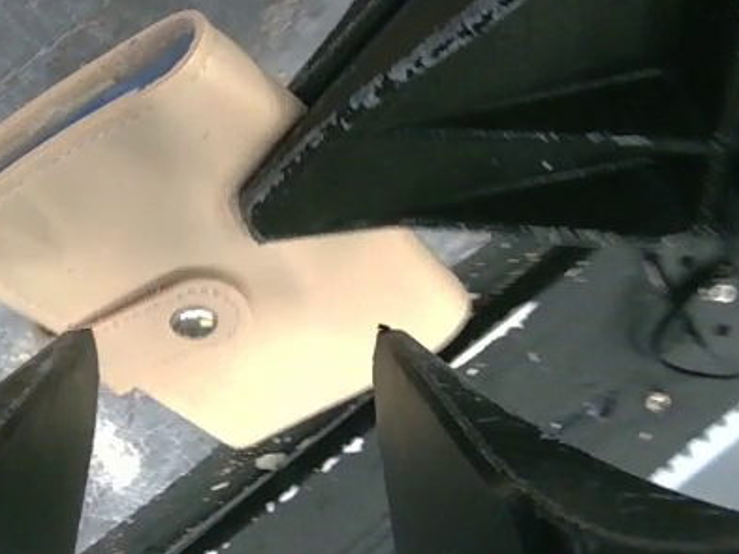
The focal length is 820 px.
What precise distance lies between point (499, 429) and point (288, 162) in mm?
62

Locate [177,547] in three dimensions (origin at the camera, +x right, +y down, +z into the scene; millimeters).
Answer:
(-79, 111, 330)

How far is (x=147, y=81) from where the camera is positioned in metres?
0.128

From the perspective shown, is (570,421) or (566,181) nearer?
(566,181)

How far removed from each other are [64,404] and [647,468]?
33.2 centimetres

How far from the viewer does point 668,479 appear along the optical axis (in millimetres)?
402

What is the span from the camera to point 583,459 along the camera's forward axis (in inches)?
3.74

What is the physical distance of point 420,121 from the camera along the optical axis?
135 millimetres

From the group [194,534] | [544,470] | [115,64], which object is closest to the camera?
[544,470]

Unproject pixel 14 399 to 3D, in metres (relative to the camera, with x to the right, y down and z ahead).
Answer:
(-0.047, 0.016, 0.103)

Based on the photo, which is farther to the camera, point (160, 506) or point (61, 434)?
point (160, 506)

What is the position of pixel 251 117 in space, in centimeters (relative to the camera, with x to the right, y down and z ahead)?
(-2.0, -2.7, 13.6)

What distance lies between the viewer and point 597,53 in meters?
0.128

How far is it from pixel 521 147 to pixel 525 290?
0.214m

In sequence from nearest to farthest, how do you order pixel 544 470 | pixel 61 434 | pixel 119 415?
pixel 544 470 → pixel 61 434 → pixel 119 415

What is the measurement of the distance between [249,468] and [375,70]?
0.238 meters

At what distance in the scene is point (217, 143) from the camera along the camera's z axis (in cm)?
13.9

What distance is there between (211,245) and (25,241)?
0.036 metres

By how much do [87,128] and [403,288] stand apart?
0.270 ft

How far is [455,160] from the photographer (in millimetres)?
145

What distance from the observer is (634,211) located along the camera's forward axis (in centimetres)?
14.5

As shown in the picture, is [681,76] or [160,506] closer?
[681,76]

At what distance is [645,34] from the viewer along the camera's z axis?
0.415 feet
